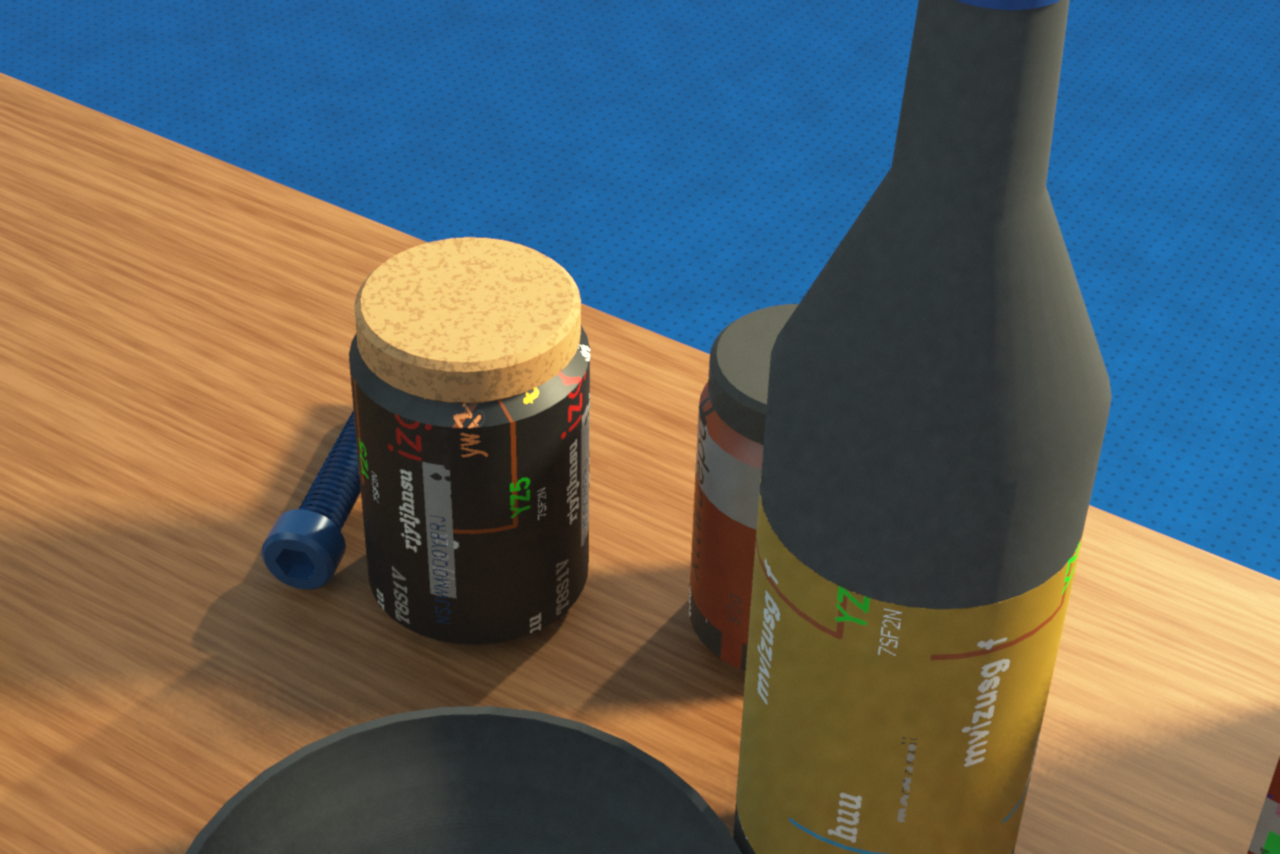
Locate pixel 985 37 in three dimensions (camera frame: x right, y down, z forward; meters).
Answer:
(0.065, -0.074, 0.382)

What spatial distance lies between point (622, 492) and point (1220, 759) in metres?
0.217

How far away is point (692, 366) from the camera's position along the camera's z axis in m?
0.755

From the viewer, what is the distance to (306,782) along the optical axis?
0.555 meters

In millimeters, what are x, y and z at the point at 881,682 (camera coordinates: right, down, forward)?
(55, 58, 461)

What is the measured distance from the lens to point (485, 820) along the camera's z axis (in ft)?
1.867

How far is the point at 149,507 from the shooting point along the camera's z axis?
688mm

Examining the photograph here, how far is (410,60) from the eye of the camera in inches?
109.45

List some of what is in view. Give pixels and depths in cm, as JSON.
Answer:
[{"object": "jar", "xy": [472, 439], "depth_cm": 58.0}]

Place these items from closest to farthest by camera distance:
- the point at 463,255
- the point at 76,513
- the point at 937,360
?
the point at 937,360
the point at 463,255
the point at 76,513

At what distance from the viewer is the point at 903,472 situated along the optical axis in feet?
1.385

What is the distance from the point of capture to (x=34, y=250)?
2.641 ft

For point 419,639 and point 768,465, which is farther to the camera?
point 419,639

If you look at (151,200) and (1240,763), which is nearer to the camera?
(1240,763)

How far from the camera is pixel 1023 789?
0.510 meters

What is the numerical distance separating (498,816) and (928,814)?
0.450 feet

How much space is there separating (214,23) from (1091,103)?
1.226 metres

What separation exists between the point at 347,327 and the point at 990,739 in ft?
1.210
